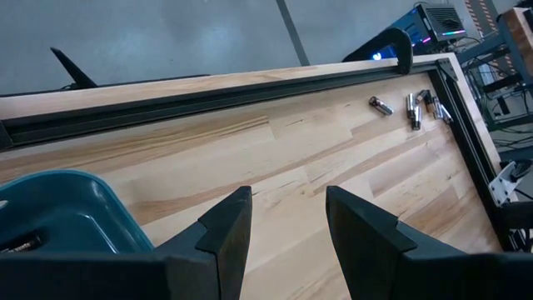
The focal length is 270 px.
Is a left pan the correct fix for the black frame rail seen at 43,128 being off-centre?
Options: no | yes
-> yes
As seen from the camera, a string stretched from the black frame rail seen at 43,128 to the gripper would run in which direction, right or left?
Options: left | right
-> right
